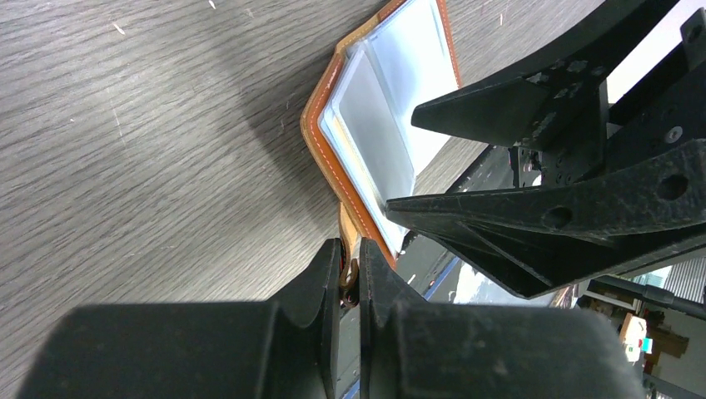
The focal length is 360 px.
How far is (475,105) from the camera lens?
18.8 cm

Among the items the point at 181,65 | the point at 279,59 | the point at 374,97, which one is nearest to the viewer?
the point at 181,65

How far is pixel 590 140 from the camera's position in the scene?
0.161 meters

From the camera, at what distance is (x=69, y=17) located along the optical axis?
0.106m

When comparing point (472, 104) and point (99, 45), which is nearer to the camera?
point (99, 45)

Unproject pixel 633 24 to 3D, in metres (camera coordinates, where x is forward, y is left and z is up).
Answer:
(0.137, -0.108, 0.068)

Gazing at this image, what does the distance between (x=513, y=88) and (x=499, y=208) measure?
0.069 m

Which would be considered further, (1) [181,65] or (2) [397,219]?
(2) [397,219]

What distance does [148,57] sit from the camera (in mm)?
123

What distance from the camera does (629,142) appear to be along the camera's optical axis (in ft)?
0.449

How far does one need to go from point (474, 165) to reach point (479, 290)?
14.0 cm

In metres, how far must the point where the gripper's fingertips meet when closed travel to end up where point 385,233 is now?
0.035

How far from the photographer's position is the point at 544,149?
20.4cm

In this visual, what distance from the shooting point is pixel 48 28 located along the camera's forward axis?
0.340 feet

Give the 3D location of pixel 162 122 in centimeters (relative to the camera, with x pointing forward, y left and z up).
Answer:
(13.0, 6.9, 2.8)

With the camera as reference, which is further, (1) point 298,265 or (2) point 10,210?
(1) point 298,265

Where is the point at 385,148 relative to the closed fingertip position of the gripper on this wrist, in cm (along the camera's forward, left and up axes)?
(4.2, -2.0, 4.6)

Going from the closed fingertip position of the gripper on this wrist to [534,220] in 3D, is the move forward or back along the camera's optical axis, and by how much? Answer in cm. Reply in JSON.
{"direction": "back", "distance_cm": 2.2}

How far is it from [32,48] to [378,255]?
11.8 cm

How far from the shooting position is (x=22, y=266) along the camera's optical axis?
0.110 meters

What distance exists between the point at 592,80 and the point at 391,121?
9.7cm

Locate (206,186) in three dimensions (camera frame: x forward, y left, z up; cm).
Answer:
(14.7, 6.0, 0.6)

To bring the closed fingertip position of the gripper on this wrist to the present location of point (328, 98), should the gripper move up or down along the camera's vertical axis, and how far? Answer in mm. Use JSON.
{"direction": "up", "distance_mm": 60}

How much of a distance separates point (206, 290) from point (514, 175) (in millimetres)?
326

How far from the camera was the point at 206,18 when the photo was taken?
134 millimetres

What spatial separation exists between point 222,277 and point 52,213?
6.8 centimetres

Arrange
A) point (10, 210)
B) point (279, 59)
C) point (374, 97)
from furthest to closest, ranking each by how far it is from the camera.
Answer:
point (374, 97) → point (279, 59) → point (10, 210)
